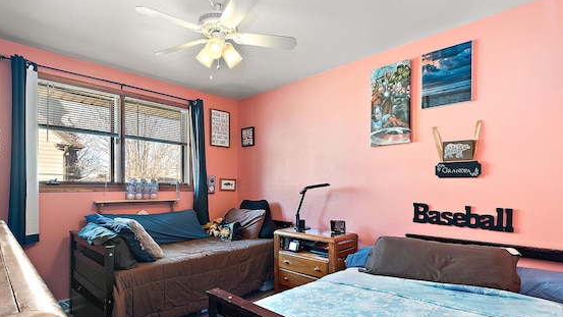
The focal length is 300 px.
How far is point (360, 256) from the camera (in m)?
2.50
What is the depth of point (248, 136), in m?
4.20
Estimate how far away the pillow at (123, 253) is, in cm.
225.0
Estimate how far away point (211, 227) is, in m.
3.73
